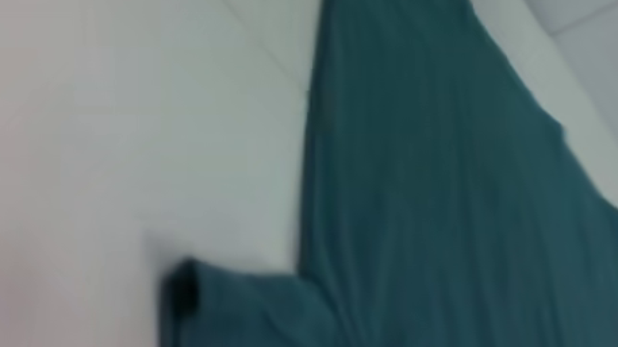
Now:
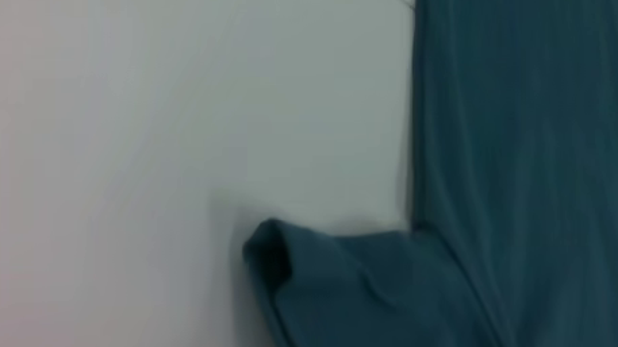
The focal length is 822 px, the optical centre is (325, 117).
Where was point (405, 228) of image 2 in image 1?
[292, 276]
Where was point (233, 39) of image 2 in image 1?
[169, 94]
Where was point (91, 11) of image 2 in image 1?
[62, 50]
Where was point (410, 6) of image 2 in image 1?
[305, 93]
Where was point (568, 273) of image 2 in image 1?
[417, 337]
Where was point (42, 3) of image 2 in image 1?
[25, 36]
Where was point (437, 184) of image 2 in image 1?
[320, 243]
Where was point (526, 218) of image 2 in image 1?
[388, 285]
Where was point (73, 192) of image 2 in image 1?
[38, 193]
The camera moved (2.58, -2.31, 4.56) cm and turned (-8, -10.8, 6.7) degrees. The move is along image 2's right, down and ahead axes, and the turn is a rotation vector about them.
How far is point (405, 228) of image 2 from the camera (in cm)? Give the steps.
Match in image 1: (292, 276)
Lens distortion: small
Without the rotation = (292, 276) rotated by (8, 10.8, -6.7) degrees = (459, 154)
Parallax in y = 154 − 228 = -74 px
Pixels from centre = 154 − 117 = 37 px
Depth = (focal length × move down − pixels from centre × move ahead) ÷ parallax = (822 × (-2.31) − 37 × 4.56) ÷ (-74) = (-1898.82 − 168.72) ÷ (-74) = -2067.54 ÷ (-74) = 27.9 cm
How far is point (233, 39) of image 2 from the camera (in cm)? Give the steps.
Match in image 1: (169, 94)
Lens distortion: small
Without the rotation = (169, 94) rotated by (8, 10.8, -6.7) degrees = (316, -11)
Parallax in x = 316 − 233 = 83 px
Pixels from centre = 316 − 325 = -9 px
Depth = (focal length × move right − pixels from centre × move ahead) ÷ parallax = (822 × 2.58 − (-9) × 4.56) ÷ 83 = (2120.76 − (-41.04)) ÷ 83 = 2161.8 ÷ 83 = 26.0 cm
